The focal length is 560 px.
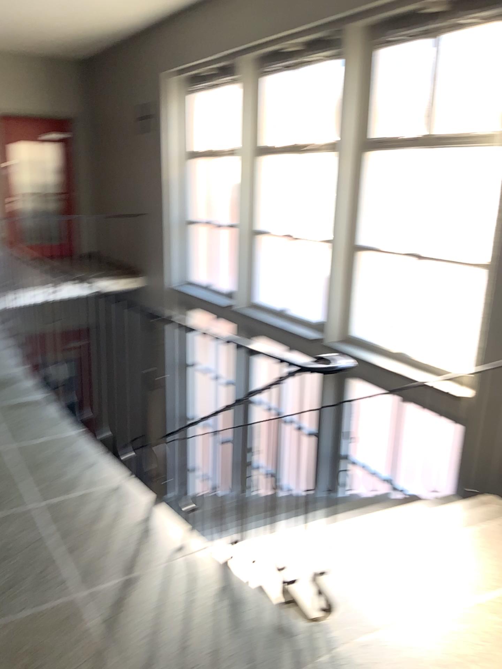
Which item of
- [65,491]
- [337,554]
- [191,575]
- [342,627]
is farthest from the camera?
[65,491]

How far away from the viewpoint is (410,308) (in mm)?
4531

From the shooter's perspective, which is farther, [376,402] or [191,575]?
[376,402]

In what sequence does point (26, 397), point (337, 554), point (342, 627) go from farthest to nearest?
point (26, 397) > point (337, 554) > point (342, 627)

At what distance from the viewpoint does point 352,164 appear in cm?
473

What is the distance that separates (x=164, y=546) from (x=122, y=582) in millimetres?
247

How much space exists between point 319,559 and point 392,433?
2669 mm

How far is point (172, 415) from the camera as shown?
2.38 meters

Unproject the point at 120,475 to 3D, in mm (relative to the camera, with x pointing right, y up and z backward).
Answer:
(-667, -724, -2826)

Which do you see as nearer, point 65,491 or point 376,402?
point 65,491

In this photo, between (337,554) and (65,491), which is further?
(65,491)

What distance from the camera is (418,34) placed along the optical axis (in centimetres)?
420

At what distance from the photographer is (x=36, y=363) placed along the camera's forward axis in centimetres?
373

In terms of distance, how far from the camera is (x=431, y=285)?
438 centimetres

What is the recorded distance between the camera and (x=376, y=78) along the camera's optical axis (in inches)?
183

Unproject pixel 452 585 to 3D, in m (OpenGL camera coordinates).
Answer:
(0.76, -0.95, -2.11)

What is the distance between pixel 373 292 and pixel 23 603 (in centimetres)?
359

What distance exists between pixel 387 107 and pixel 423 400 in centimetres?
243

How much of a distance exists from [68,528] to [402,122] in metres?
3.88

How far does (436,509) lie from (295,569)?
113 centimetres

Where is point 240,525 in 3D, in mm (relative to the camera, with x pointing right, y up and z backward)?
(-59, -987, -2859)

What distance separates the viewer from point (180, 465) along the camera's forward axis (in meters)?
2.44

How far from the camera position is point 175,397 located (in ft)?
7.76
